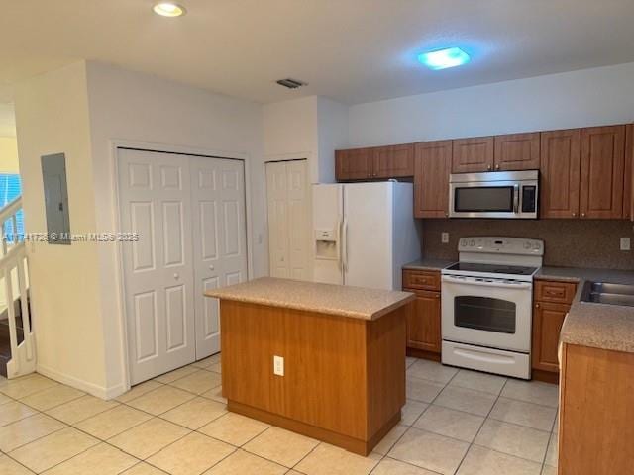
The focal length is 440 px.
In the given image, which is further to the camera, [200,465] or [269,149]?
[269,149]

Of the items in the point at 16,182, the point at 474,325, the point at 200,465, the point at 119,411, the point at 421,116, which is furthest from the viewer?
the point at 16,182

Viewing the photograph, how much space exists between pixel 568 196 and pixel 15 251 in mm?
4786

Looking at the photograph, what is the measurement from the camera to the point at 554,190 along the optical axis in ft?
11.8

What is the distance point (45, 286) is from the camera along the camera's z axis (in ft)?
12.5

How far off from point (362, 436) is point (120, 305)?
2.15 meters

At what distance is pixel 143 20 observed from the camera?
2531 millimetres

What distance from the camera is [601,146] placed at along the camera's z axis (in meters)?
3.38

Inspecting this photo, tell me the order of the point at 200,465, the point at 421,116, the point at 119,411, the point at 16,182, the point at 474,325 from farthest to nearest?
1. the point at 16,182
2. the point at 421,116
3. the point at 474,325
4. the point at 119,411
5. the point at 200,465

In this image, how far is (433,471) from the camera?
241 cm

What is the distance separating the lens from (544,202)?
3.65m

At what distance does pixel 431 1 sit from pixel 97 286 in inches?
119

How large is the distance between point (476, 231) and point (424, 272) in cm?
73

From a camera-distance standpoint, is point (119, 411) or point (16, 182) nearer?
point (119, 411)

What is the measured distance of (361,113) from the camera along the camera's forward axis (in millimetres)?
4836

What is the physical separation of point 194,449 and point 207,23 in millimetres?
2575

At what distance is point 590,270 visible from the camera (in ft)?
12.0

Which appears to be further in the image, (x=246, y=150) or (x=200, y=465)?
(x=246, y=150)

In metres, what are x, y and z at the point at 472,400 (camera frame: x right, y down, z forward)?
(1.16, 1.22, 3.28)

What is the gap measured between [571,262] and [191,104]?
12.1ft

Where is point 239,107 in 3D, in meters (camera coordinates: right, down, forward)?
(-0.80, -1.34, 4.49)

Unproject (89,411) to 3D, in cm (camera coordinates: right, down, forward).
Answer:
(-167, 128, 321)

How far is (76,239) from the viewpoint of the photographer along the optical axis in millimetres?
3453
